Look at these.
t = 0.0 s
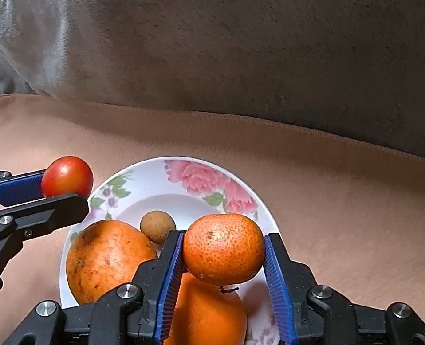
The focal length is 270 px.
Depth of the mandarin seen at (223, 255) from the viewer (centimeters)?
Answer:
around 10.1cm
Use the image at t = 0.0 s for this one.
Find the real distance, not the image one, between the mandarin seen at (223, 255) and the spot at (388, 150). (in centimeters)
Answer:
around 14.3cm
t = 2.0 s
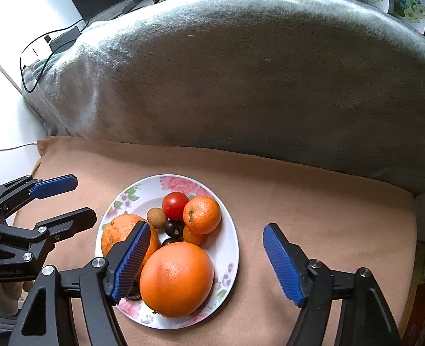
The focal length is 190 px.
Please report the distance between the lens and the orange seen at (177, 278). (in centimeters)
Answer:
around 12.6cm
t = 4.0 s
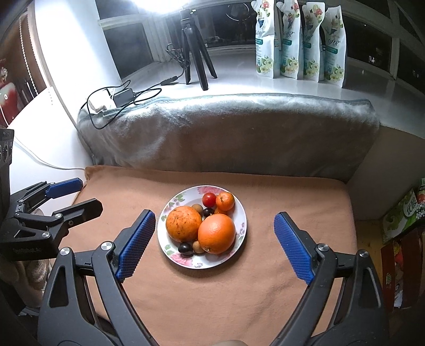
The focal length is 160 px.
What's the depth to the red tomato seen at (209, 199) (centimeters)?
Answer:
around 32.0cm
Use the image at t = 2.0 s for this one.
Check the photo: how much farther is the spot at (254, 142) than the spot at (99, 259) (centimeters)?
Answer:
around 13.1cm
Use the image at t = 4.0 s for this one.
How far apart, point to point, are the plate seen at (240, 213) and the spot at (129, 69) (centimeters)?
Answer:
around 87.3cm
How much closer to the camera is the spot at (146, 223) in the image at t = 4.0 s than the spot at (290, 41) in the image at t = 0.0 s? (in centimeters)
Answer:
2.6cm
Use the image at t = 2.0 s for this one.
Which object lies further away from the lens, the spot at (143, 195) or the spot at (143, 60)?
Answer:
the spot at (143, 195)
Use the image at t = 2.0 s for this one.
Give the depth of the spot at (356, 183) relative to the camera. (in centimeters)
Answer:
around 17.8cm
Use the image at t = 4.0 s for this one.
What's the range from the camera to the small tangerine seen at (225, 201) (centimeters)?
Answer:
around 29.6cm
